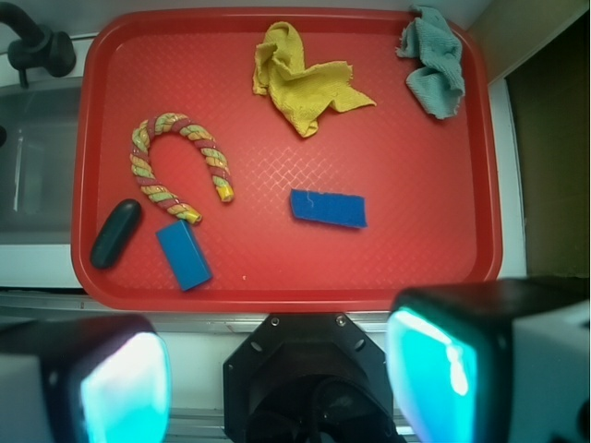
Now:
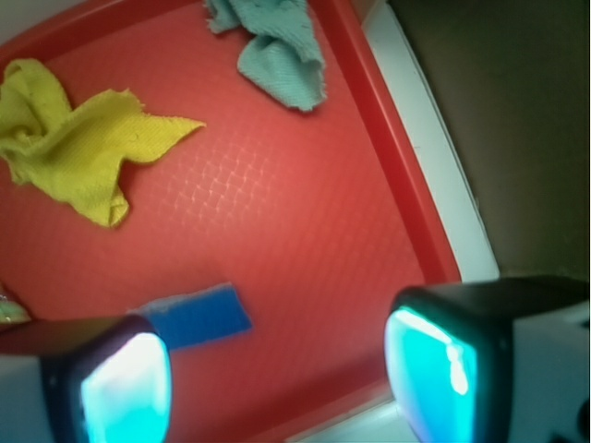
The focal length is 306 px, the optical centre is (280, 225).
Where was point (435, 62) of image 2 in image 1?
[524, 122]
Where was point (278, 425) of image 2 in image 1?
[352, 302]
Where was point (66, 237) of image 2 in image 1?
[271, 133]
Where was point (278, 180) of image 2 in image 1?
[406, 153]
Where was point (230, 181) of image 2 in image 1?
[378, 141]
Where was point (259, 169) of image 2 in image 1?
[398, 142]
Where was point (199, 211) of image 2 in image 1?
[354, 151]
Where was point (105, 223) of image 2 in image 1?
[302, 133]
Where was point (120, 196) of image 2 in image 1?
[315, 122]
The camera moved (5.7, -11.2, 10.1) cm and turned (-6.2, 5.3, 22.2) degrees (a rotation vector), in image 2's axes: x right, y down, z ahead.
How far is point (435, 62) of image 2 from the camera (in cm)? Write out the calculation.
Match in image 1: (524, 122)
Lens distortion: too large to triangulate
Depth by eye: about 20.1 cm
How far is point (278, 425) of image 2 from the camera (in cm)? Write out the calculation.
Match in image 1: (352, 302)
Lens distortion: too large to triangulate
Depth by eye: about 18.9 cm
